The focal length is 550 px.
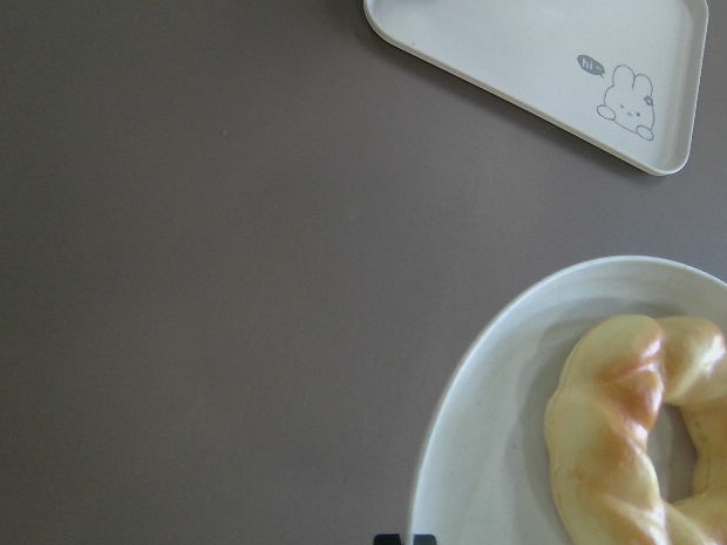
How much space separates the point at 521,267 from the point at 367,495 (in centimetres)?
19.7

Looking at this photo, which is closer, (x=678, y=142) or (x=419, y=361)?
(x=419, y=361)

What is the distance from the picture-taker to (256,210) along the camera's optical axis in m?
0.363

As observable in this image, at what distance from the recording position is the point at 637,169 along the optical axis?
0.464 meters

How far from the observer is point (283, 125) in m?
0.382

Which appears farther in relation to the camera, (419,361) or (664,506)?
(419,361)

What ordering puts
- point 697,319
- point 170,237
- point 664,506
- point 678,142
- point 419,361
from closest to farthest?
point 664,506 → point 697,319 → point 170,237 → point 419,361 → point 678,142

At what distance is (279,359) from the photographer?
0.346 m

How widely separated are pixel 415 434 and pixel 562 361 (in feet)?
0.593

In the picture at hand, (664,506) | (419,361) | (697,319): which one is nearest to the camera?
(664,506)

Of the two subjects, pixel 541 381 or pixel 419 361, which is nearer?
pixel 541 381

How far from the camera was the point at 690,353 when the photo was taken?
0.642 ft

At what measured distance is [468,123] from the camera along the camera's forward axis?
42.6 centimetres

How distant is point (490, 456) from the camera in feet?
0.592

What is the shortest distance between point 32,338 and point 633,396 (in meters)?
0.307

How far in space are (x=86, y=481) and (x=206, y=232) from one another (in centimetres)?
15.9

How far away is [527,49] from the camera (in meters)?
0.457

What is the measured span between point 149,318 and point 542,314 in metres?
0.235

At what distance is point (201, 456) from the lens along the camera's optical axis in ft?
1.051

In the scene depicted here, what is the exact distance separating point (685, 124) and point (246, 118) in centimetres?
38.3

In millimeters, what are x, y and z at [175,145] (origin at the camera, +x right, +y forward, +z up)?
(-123, 358, 83)

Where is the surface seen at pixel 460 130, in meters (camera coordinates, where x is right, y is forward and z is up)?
(0.075, 0.422, 0.110)

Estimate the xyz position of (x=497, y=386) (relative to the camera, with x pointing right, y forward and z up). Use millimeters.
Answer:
(46, 187, -39)
